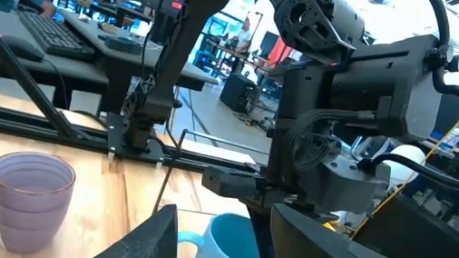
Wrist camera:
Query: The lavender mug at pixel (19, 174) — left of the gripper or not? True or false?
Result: True
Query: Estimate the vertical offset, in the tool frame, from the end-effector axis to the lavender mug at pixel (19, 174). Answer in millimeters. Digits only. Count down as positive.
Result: 77
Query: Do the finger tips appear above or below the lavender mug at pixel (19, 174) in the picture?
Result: Below
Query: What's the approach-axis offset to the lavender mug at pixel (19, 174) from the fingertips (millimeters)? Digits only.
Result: 221
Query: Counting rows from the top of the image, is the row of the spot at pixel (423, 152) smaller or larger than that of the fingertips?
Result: Smaller
